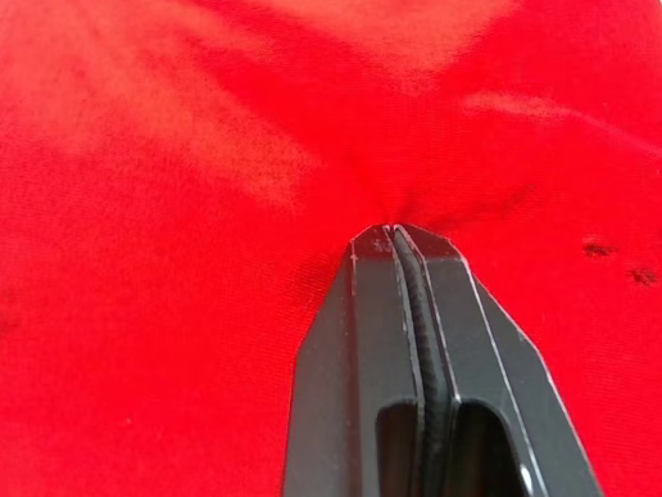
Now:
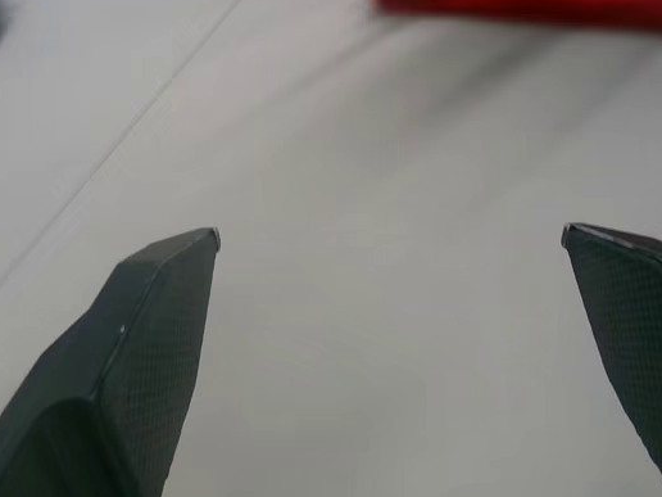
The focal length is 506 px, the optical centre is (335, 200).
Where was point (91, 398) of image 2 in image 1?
on the gripper
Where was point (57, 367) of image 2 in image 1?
on the gripper
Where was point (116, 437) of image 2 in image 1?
on the gripper
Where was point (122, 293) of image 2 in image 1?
on the gripper
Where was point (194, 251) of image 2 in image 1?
on the gripper
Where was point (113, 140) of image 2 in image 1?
out of view
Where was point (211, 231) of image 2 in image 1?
on the gripper
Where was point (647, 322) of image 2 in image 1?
on the gripper
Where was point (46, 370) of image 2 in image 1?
on the gripper
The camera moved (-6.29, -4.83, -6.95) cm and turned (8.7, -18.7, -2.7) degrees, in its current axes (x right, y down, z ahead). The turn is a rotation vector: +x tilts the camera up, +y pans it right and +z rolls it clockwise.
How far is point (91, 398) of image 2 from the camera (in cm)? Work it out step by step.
Match in image 1: it moves with the camera, so can't triangulate
Depth ≈ 5.4 cm
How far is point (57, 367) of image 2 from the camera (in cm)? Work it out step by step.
Match in image 1: it moves with the camera, so can't triangulate
Depth ≈ 5.8 cm
